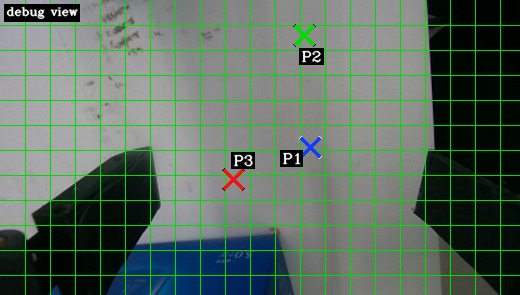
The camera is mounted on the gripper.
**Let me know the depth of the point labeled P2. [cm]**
It's 20.6cm away.

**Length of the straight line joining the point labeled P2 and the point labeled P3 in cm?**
Around 14.1cm.

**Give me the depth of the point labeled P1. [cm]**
Maybe 23.3cm.

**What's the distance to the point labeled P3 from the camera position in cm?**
I'd say 25.5cm.

